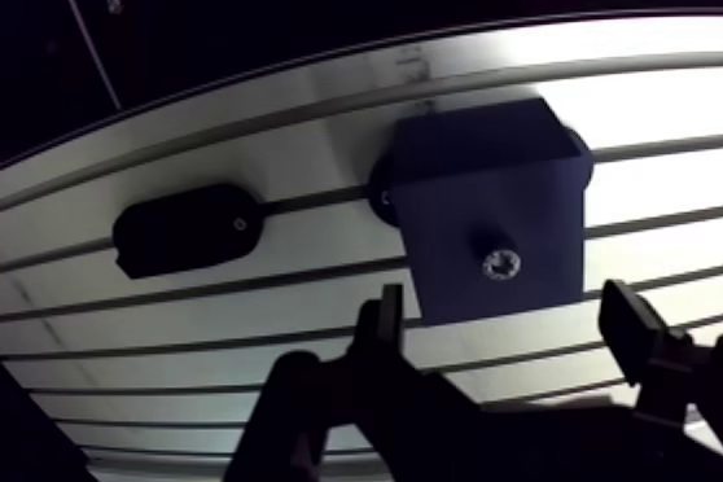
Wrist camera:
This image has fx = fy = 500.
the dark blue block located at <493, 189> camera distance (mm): 186
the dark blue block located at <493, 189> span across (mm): 76
